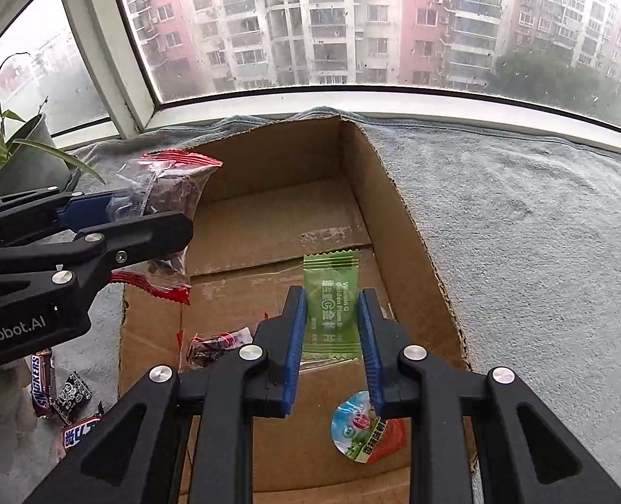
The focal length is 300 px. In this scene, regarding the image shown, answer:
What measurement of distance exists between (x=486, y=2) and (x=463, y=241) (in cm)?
26.2

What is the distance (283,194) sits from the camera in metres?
0.255

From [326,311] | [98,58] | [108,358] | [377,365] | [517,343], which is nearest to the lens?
[377,365]

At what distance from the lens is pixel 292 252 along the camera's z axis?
22.3 centimetres

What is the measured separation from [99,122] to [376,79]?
455 millimetres

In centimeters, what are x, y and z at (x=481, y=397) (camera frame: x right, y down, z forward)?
(4.3, 3.9, 6.1)

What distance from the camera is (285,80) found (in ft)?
1.043

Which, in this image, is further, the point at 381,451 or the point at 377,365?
the point at 381,451

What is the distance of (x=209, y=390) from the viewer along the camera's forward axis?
6.5 cm

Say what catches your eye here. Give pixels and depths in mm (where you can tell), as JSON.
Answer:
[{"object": "snack bag", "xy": [169, 188], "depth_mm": 124}, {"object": "blanket", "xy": [567, 231], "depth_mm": 201}, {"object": "cardboard box", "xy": [404, 216], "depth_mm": 162}, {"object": "potted plant", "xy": [15, 159]}, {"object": "round foil-lidded cup", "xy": [363, 427], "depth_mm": 133}, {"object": "small black packet", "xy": [70, 396]}]

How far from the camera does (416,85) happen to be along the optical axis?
29.6 cm

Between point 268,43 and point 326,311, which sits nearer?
point 326,311

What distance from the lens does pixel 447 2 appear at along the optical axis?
199mm

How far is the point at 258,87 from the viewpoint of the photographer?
32.9 cm

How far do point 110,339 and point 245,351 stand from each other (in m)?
0.201

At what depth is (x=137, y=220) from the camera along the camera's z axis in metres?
0.103

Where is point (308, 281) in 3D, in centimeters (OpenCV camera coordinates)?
(-0.1, 1.3, 12.3)

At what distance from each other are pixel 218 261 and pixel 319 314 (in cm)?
13.3
